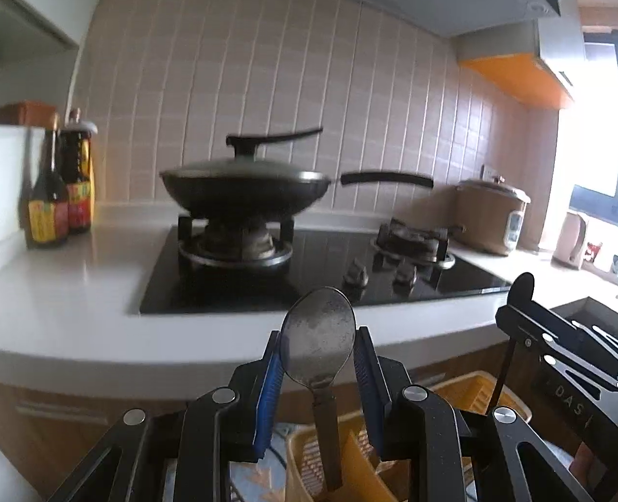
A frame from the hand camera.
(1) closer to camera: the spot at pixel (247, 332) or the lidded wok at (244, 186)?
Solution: spot at pixel (247, 332)
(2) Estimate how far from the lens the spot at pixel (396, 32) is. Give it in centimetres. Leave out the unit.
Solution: 77.8
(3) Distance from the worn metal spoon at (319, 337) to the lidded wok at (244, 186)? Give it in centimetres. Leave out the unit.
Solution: 32.8
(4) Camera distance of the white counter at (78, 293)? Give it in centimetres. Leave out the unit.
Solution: 31.8
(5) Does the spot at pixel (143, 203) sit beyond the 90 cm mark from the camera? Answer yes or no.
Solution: No
